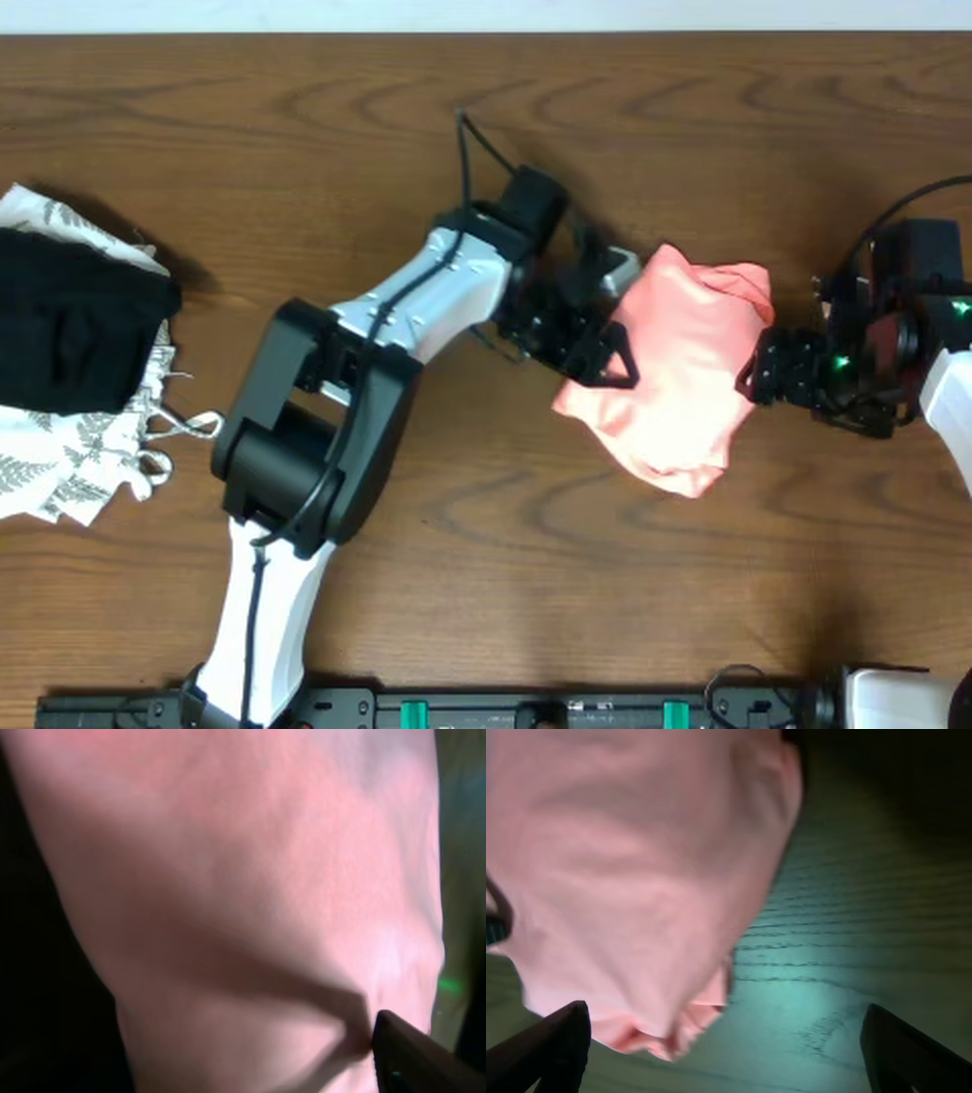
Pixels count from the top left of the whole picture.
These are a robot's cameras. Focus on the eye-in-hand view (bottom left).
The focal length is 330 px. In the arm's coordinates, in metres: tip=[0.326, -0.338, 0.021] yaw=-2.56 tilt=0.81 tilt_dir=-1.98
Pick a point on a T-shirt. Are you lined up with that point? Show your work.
T-shirt: pixel (233, 881)
Where the gripper would land if lowered straight down: (252, 1027)
Error right in the picture ≈ -0.004 m
Error up in the picture ≈ 0.042 m
Picture right, in the arm's axes = (cos(yaw), sin(yaw)) = (cos(-2.56), sin(-2.56)) = (-0.836, -0.549)
Picture up, in the arm's axes = (-sin(yaw), cos(yaw)) = (0.549, -0.836)
Move = error right · picture right + error up · picture up = -0.004 · (-0.836, -0.549) + 0.042 · (0.549, -0.836) = (0.026, -0.033) m
Goal = tip + move = (0.326, -0.338) + (0.026, -0.033) = (0.352, -0.371) m
Length of the move = √(0.026² + (-0.033)²) = 0.042 m
Lined up (within 0.02 m)? 0.042 ≥ 0.02, so no
